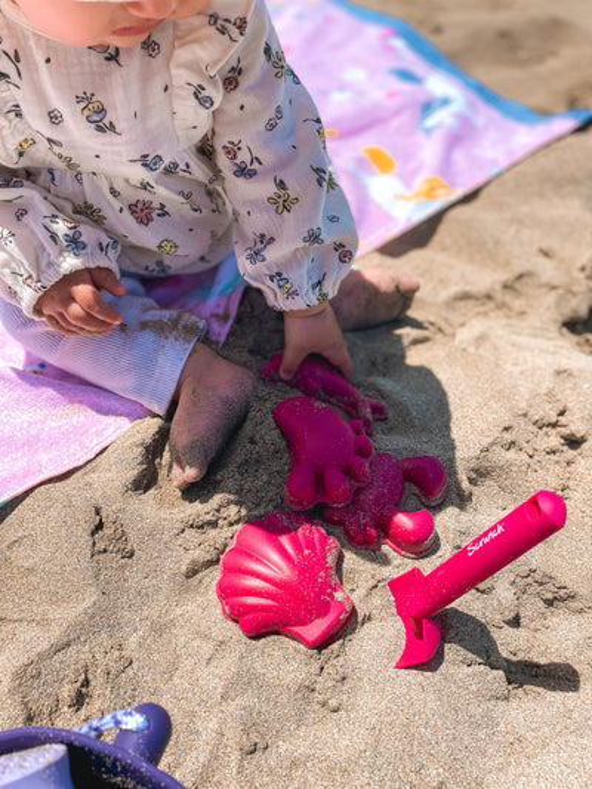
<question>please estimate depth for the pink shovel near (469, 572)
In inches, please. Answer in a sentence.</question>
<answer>From where the picture was taken, the pink shovel near (469, 572) is about 31.7 in away.</answer>
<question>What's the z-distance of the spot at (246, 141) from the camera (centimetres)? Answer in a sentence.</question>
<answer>Relative to the camera, the spot at (246, 141) sits at a depth of 94.1 cm.</answer>
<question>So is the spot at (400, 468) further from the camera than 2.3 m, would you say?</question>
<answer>No.</answer>
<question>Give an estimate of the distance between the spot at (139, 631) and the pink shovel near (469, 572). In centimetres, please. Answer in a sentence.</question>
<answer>The spot at (139, 631) and the pink shovel near (469, 572) are 26.3 cm apart.</answer>
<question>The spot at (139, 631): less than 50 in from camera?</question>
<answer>Yes.</answer>
